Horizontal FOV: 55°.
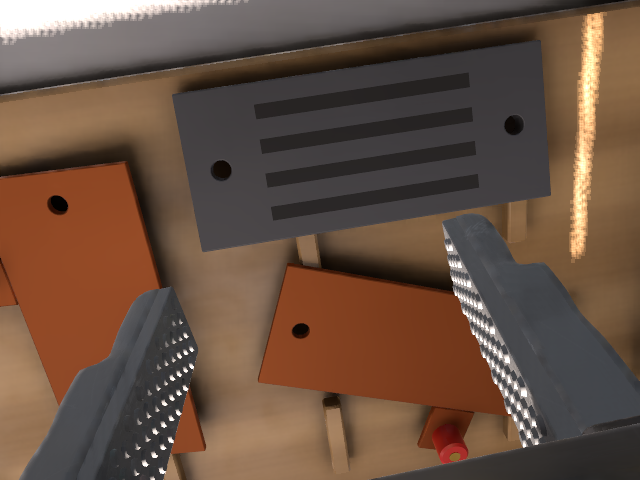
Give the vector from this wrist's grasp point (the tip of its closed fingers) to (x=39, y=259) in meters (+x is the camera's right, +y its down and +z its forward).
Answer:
(-0.102, -0.005, 0.073)

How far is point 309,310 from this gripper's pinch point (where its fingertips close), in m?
0.093

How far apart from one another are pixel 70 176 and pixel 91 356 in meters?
0.075

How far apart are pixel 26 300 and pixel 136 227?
0.055 meters

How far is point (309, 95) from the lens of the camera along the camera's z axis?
0.694 ft

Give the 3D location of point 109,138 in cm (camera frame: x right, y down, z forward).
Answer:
(-7.5, -3.6, 21.9)

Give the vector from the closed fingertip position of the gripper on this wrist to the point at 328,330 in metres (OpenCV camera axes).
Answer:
(0.005, 0.025, 0.097)

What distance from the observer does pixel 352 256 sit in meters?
0.249

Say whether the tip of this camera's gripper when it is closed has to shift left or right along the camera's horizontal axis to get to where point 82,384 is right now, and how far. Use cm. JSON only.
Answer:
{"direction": "left", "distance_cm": 4.5}

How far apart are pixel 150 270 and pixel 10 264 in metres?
0.052

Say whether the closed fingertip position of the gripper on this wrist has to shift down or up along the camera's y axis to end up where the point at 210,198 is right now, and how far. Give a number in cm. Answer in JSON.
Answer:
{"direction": "up", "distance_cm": 2.6}

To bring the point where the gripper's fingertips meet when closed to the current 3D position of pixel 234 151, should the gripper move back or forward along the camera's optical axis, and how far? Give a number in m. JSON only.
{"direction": "forward", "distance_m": 0.061}

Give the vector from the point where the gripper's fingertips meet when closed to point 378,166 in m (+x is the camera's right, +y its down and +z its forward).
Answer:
(0.022, -0.038, 0.066)

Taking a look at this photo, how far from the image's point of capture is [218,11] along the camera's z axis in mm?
213

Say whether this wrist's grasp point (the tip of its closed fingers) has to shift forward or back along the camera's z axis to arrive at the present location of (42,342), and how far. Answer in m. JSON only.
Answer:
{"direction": "forward", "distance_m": 0.088}

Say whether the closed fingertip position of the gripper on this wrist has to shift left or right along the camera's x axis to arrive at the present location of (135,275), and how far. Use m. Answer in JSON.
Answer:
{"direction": "left", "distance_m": 0.067}

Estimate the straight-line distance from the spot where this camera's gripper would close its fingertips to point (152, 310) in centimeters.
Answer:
3.9

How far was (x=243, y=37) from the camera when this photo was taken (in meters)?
0.218

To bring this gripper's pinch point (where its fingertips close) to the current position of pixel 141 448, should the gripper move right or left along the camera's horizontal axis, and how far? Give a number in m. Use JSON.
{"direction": "left", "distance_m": 0.032}

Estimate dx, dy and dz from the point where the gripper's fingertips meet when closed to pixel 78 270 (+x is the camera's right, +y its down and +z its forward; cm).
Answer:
(-8.8, -0.1, 7.4)
